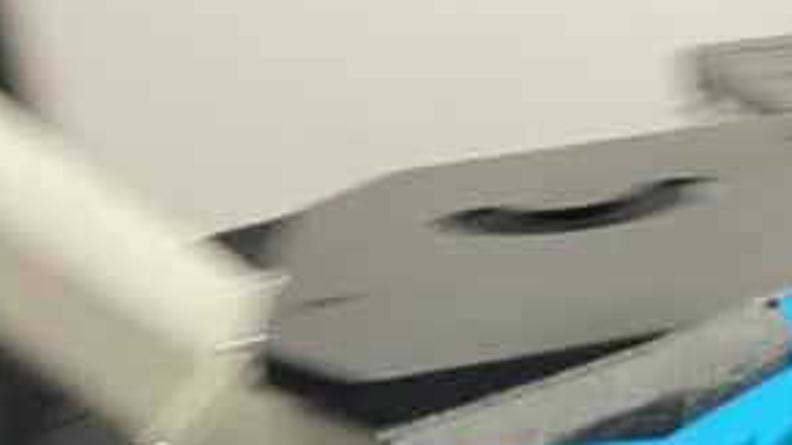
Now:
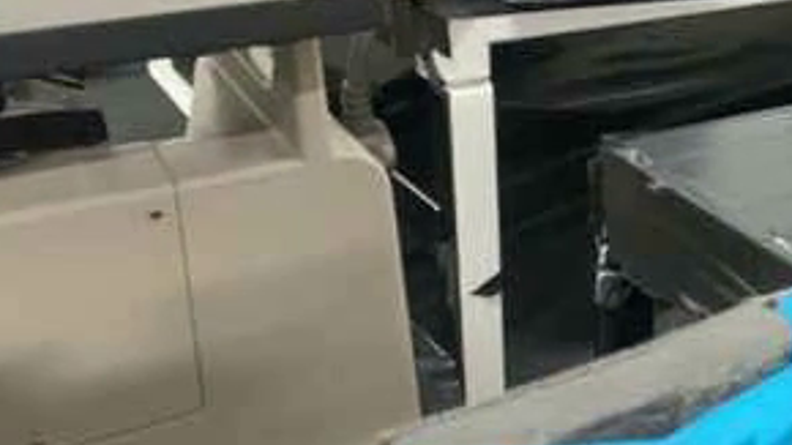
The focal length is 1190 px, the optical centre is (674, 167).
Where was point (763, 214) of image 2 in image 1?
out of view
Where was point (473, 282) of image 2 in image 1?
out of view
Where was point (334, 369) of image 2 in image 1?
out of view
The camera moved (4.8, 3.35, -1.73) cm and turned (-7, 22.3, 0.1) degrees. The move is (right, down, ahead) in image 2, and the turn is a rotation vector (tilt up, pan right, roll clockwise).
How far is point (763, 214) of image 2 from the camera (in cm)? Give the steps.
Match in image 1: out of view, so can't triangulate
Estimated depth ≈ 24.3 cm
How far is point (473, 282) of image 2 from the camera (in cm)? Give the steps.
Match in image 1: out of view, so can't triangulate
Estimated depth ≈ 40.7 cm
